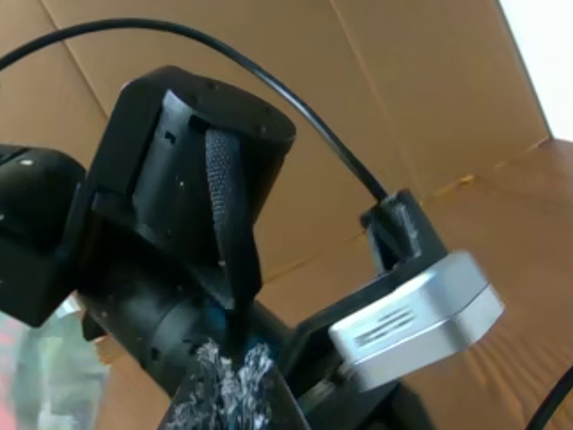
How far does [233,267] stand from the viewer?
0.751 feet

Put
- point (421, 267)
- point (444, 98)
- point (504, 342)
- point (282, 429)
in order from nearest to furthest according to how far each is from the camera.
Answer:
point (282, 429)
point (421, 267)
point (504, 342)
point (444, 98)

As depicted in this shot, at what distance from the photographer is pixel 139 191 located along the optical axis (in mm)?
228

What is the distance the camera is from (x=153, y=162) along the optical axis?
0.730 ft

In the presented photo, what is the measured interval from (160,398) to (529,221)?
20.48 inches

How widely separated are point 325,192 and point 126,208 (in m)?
0.719

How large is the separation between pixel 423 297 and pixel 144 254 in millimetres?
121

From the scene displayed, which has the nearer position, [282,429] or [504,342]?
[282,429]

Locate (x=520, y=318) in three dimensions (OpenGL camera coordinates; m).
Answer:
(0.221, -0.099, -0.581)

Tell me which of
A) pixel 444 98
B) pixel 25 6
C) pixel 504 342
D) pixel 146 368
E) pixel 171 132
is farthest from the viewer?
pixel 444 98

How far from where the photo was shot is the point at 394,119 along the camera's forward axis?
92.1 centimetres

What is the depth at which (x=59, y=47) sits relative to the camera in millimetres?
829

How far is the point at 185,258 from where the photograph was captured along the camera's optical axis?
22.9 cm

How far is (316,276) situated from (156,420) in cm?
31.5

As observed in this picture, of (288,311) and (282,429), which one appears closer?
(282,429)

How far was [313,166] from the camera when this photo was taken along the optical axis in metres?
0.925

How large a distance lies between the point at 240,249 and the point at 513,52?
2.693 ft

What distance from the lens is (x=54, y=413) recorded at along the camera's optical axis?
38.26 inches

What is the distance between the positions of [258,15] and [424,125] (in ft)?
1.020

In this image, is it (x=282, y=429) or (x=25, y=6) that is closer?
(x=282, y=429)

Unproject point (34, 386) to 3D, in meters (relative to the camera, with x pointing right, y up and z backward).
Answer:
(-0.435, -0.296, -0.956)

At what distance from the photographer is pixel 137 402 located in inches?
30.40

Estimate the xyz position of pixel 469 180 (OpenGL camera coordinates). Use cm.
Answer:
(28.7, 5.6, -95.2)
